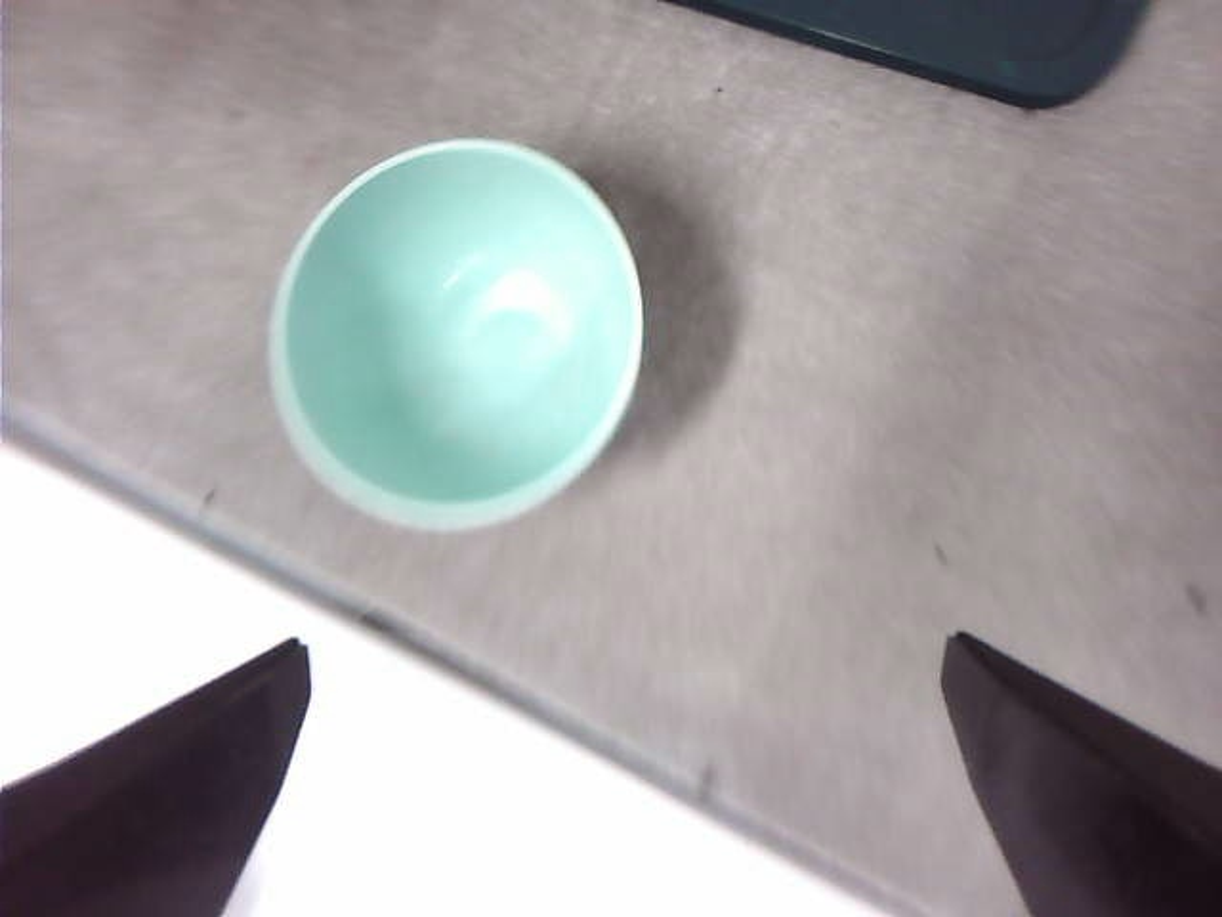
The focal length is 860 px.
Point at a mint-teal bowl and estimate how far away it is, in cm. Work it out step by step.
Pixel: (455, 316)
Endpoints: (455, 140), (455, 528)
Size in pixels = 528 - 140 = 388 px
Actual size ~ 13.3 cm
Depth = focal length * actual size / size in pixels = 860 * 13.3 / 388 = 29.5 cm
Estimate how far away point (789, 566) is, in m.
0.29
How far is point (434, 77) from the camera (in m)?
0.34
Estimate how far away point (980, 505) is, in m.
0.28
